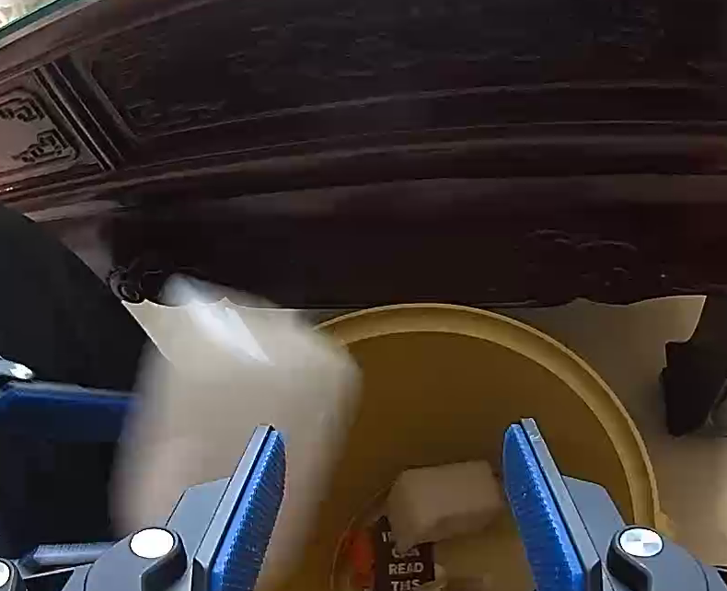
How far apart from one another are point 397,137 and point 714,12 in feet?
0.579

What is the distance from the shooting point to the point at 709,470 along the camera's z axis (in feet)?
1.517

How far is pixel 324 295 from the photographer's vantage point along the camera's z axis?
38.8 centimetres

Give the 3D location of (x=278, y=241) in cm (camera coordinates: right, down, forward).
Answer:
(-5.5, -3.5, 36.2)

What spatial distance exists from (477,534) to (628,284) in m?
0.293

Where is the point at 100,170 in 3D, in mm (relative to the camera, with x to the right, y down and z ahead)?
(-188, -88, 367)

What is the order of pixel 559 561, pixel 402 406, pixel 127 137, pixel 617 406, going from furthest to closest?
pixel 402 406
pixel 127 137
pixel 617 406
pixel 559 561

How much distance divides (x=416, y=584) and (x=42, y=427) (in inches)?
16.31

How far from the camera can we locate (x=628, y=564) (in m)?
0.070

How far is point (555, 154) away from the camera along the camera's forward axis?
0.907ft

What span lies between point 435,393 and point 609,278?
0.516 feet

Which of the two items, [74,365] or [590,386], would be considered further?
[590,386]

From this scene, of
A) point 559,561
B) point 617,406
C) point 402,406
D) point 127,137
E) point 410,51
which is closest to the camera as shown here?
point 559,561

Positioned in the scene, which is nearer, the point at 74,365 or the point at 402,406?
the point at 74,365

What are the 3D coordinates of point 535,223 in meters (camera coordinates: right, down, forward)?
(0.097, -0.041, 0.309)

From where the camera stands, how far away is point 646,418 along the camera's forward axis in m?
0.517

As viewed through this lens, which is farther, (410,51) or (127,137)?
(127,137)

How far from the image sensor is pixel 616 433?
0.288m

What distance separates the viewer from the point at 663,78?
23.2cm

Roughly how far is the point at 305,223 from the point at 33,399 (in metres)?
0.216

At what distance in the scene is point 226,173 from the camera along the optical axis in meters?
0.332

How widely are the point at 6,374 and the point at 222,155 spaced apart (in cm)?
20.5

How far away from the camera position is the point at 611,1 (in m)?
0.205
